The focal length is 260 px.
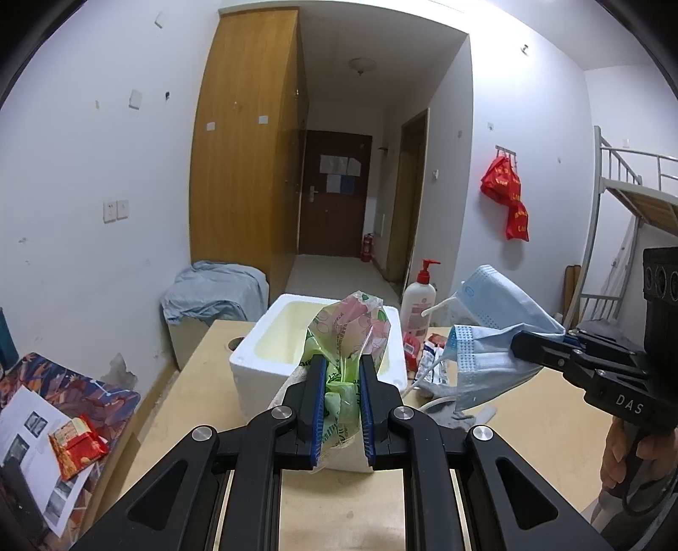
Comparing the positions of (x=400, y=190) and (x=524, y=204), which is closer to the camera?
(x=524, y=204)

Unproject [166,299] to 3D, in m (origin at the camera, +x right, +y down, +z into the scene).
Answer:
(-0.962, 0.021, 1.211)

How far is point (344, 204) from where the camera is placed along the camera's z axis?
397.5 centimetres

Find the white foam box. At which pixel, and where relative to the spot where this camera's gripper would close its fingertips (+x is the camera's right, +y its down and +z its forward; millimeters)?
(271, 343), offset (-85, 26, 183)

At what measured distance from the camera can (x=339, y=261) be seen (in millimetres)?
4042

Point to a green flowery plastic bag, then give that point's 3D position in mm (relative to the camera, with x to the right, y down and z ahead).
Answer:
(345,335), at (2, 19, 124)

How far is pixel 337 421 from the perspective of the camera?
10.5cm

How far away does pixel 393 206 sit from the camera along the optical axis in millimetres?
3025

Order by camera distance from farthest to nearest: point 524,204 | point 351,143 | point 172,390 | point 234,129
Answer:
point 351,143, point 524,204, point 234,129, point 172,390

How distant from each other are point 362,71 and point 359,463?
3270 millimetres

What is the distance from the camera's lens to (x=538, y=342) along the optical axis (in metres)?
0.132

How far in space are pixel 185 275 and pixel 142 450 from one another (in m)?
1.457

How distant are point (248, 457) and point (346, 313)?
0.083 meters

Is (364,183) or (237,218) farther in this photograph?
(364,183)

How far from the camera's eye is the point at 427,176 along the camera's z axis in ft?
6.897

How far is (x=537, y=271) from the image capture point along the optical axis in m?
1.759

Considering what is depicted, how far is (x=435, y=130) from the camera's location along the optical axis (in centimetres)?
186.8

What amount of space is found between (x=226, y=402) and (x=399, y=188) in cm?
302.0

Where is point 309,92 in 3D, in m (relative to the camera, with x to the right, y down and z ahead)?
(-0.454, -2.918, 2.912)
